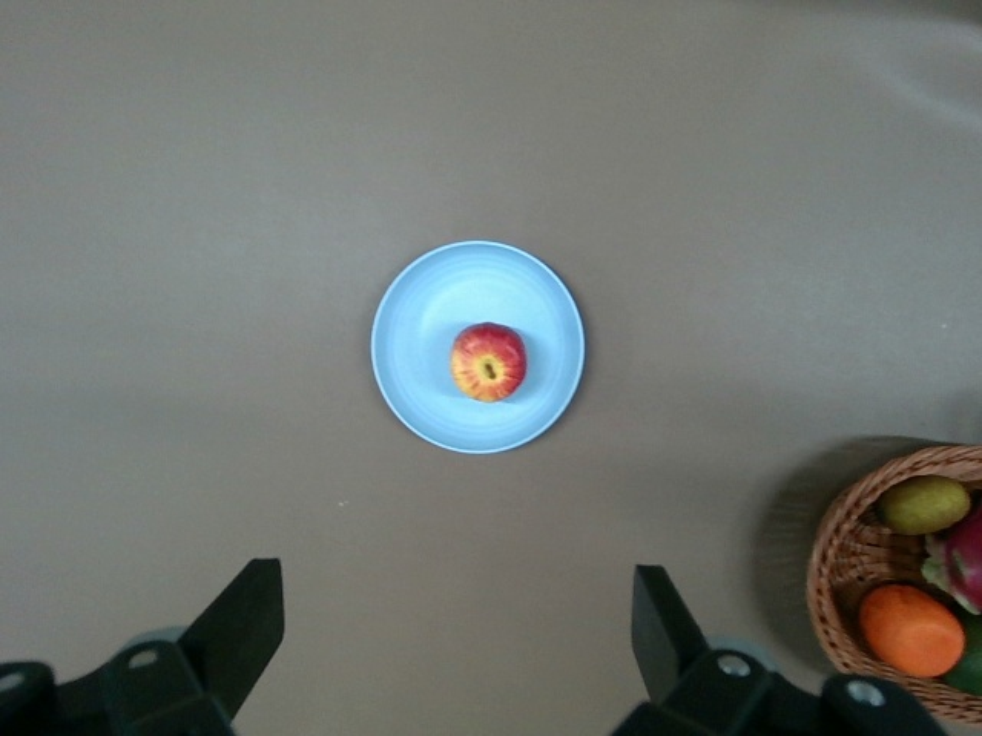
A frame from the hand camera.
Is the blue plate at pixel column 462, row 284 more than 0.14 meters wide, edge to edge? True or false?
True
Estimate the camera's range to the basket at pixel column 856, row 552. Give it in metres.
0.564 meters
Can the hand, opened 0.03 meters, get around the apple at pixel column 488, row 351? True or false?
False
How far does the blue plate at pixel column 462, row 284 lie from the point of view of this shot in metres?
0.568 meters
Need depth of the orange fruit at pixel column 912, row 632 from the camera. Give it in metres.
0.504 meters
